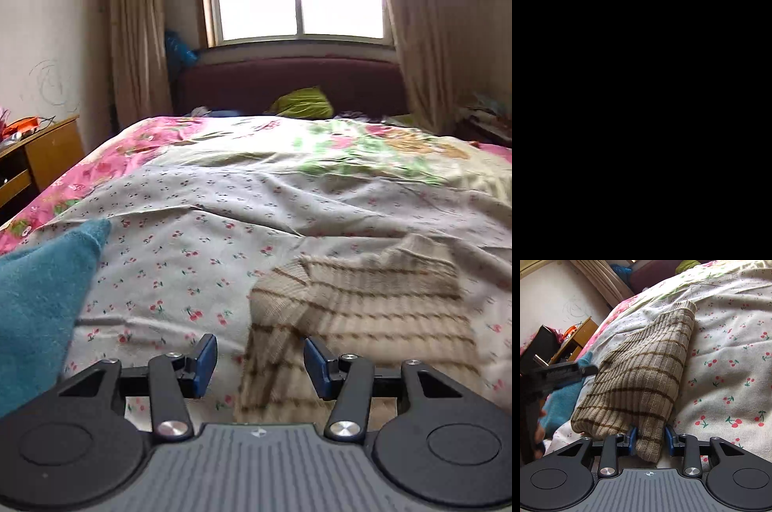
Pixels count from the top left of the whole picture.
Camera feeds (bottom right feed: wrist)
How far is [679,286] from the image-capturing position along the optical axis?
0.495m

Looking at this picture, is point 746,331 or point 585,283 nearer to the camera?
point 746,331

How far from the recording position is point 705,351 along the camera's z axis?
0.194 m

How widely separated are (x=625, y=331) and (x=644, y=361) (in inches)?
13.45

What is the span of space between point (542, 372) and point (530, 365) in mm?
1625

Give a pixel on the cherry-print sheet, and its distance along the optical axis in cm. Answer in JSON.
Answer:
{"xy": [747, 357], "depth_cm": 14.1}

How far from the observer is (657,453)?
0.136 meters

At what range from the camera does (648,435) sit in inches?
5.67

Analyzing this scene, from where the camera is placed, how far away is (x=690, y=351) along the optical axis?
212 millimetres

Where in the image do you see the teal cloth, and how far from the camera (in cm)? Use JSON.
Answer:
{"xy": [561, 399], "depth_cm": 38.1}

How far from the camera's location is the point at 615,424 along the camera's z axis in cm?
17.6

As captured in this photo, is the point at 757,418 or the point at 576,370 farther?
the point at 576,370

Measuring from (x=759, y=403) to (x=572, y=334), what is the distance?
5.541 feet

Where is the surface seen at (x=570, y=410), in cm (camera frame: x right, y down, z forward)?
(-22.6, 6.8, 38.6)

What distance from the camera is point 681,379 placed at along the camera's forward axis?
19.3 centimetres

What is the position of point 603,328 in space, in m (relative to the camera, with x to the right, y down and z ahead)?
(-0.316, -0.433, 0.989)

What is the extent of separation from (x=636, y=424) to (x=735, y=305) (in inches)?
11.10

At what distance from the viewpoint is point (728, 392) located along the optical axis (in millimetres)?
142
